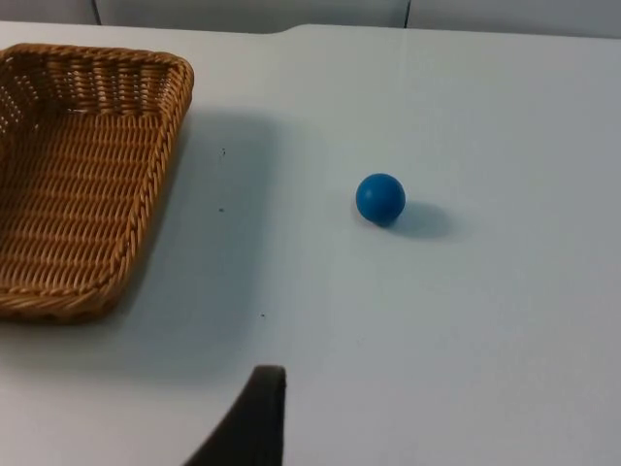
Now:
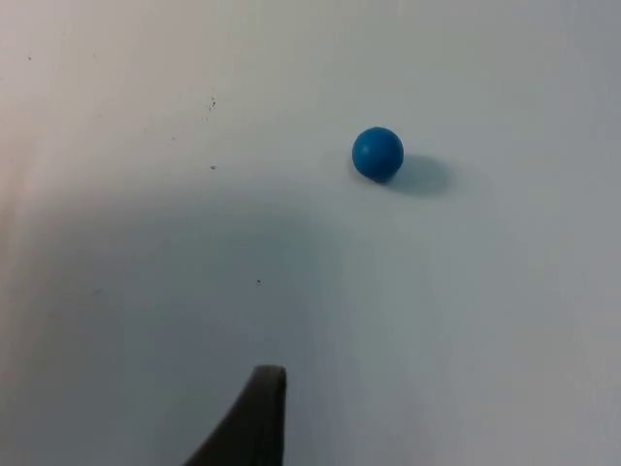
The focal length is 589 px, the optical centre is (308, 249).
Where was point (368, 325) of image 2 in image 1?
[370, 361]
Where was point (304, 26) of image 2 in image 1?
[311, 88]
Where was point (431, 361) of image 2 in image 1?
[434, 397]
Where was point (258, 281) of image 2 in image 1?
[262, 315]
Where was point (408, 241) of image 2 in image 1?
[410, 281]
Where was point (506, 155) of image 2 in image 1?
[503, 205]
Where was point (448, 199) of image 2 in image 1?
[449, 244]
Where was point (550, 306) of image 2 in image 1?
[551, 346]
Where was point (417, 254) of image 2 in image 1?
[419, 294]
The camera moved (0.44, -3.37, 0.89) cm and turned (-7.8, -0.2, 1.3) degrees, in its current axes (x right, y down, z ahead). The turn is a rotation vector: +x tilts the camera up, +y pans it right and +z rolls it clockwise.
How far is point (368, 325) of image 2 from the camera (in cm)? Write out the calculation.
Same point in image 1: (370, 361)
Lens distortion: small
Without the rotation = (370, 361) rotated by (7.8, 0.2, -1.3) degrees = (373, 278)
Disparity in y = 278 - 325 = -47 px
Pixels from centre = 278 - 249 = 29 px
Depth = (focal length * move down - pixels from centre * move ahead) / disparity = (589 * (-3.37) - 29 * 0.89) / (-47) = (-1984.93 - 25.81) / (-47) = -2010.74 / (-47) = 42.8 cm
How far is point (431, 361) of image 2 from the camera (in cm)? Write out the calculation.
Same point in image 1: (434, 397)
Lens distortion: small
Without the rotation = (434, 397) rotated by (7.8, 0.2, -1.3) degrees = (435, 311)
Disparity in y = 311 - 361 = -50 px
Pixels from centre = 311 - 249 = 62 px
Depth = (focal length * move down - pixels from centre * move ahead) / disparity = (589 * (-3.37) - 62 * 0.89) / (-50) = (-1984.93 - 55.18) / (-50) = -2040.11 / (-50) = 40.8 cm
